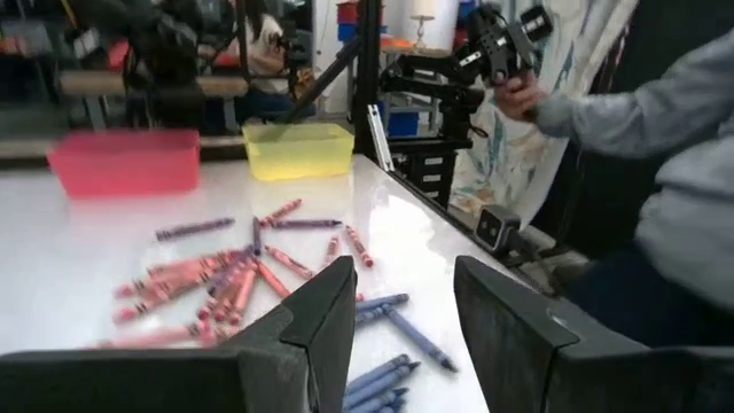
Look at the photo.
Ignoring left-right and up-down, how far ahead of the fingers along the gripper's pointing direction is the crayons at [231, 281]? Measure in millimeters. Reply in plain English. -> The gripper's remaining advance to be level with the crayons at [231, 281] is 229 mm.
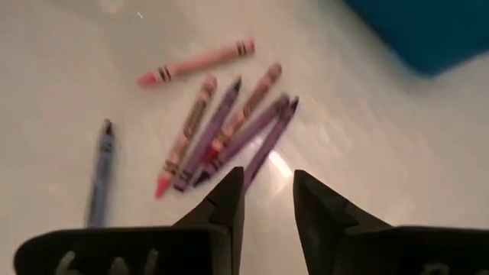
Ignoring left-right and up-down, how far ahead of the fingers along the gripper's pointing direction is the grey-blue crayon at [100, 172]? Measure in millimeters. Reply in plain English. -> The gripper's remaining advance to be level with the grey-blue crayon at [100, 172] is 60 mm.
